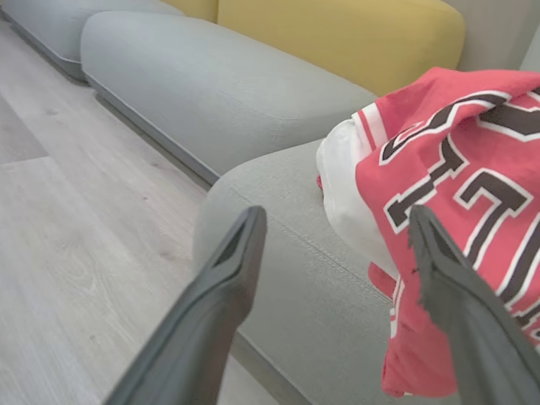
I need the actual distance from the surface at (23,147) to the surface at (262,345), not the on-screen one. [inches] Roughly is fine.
Around 41 in.
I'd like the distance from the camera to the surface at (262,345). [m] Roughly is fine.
Roughly 0.58 m from the viewpoint.
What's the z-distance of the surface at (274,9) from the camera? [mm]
Roughly 1481 mm.
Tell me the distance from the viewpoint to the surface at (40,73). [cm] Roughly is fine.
172 cm from the camera.
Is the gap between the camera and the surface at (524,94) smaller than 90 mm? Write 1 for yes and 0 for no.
0
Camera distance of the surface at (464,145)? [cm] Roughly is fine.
I'd say 14 cm.
